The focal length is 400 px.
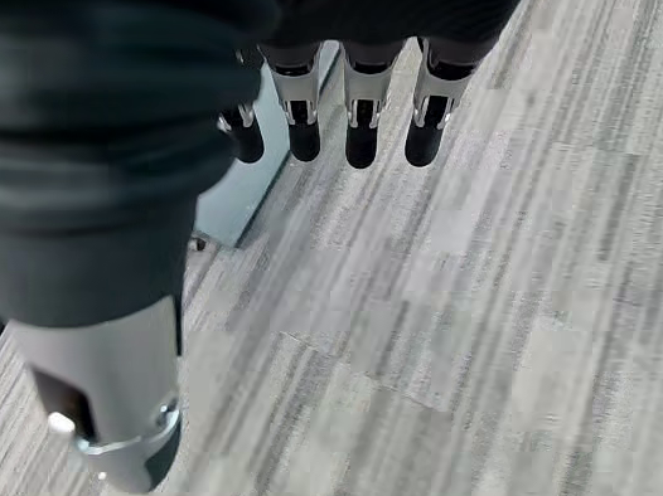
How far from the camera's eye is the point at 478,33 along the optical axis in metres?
0.097

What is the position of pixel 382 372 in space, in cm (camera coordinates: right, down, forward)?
(7.5, 18.3, 58.6)

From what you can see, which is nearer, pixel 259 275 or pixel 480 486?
pixel 480 486

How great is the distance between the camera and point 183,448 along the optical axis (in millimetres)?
661

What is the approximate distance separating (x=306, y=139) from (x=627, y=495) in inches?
21.49

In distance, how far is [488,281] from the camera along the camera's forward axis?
0.577m

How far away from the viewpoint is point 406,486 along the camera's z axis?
525 millimetres

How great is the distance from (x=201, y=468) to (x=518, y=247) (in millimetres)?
600

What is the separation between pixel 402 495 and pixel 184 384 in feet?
1.327

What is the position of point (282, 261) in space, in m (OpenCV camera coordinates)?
(-0.088, 0.024, 0.720)

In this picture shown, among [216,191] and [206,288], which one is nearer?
[216,191]

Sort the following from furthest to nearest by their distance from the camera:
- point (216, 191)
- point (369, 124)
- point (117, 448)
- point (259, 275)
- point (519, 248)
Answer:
point (259, 275) → point (216, 191) → point (519, 248) → point (369, 124) → point (117, 448)

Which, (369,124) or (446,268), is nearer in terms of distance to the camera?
(369,124)

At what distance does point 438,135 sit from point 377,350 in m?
0.476

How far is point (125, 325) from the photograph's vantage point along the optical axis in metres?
0.060

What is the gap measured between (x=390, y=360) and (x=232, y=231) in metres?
0.349

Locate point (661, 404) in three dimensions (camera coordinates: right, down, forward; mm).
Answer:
(386, 184, 465)

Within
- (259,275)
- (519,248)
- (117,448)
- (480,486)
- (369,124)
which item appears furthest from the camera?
(259,275)

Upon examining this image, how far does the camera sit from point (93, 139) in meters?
0.048

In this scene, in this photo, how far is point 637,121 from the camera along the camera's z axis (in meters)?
0.589

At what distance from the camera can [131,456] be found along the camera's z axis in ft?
0.248

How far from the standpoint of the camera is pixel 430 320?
587 mm

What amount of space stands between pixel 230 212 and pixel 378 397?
386mm
